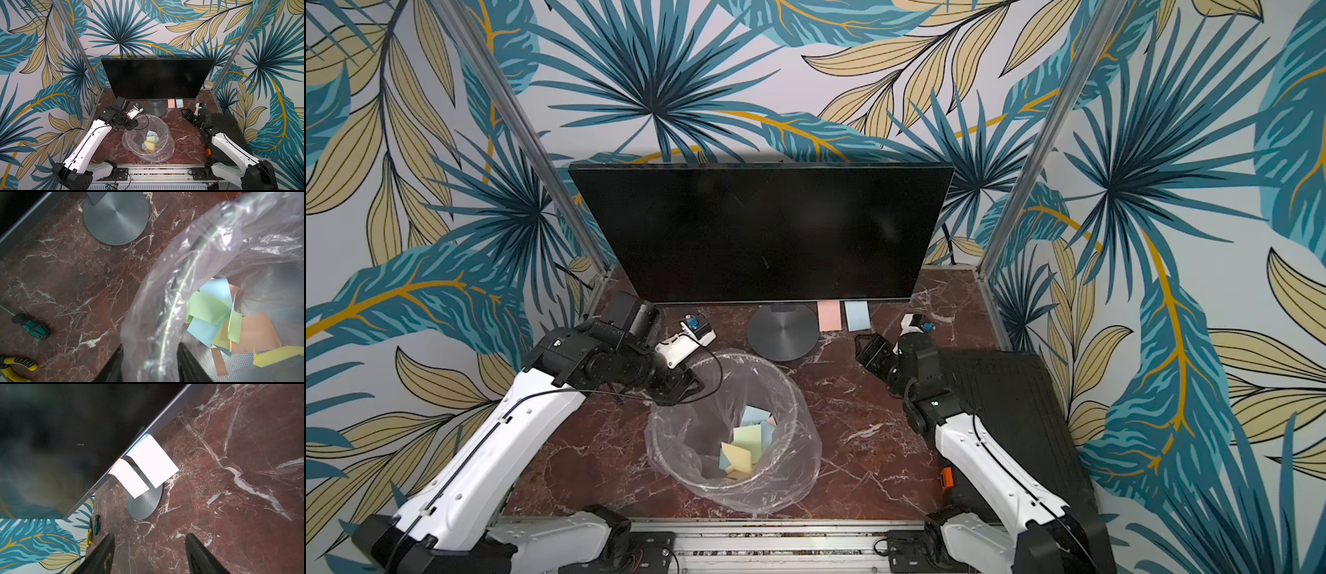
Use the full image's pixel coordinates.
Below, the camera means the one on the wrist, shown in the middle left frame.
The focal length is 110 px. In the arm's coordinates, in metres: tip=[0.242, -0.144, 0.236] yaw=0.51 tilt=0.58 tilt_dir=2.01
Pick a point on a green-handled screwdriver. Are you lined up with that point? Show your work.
Green-handled screwdriver: at (31, 328)
Where the gripper would land: (148, 313)
Error right in the image ≈ -0.308 m
Error up in the image ≈ -0.034 m
Image right, in the arm's axes = (cos(yaw), sin(yaw)) = (cos(0.51), sin(0.51)) = (0.873, 0.488)
Image up, in the arm's axes = (-sin(yaw), cos(yaw)) = (-0.488, 0.873)
Move = error right * image right + error up * image up = -0.308 * (0.873, 0.488) + (-0.034) * (-0.488, 0.873) = (-0.252, -0.180) m
Target = tip + move = (0.242, -0.144) + (-0.252, -0.180) = (-0.010, -0.324) m
Distance to move = sqrt((-0.252)^2 + (-0.180)^2) = 0.310 m
Lined up (within 0.02 m)? 0.310 >= 0.02, so no
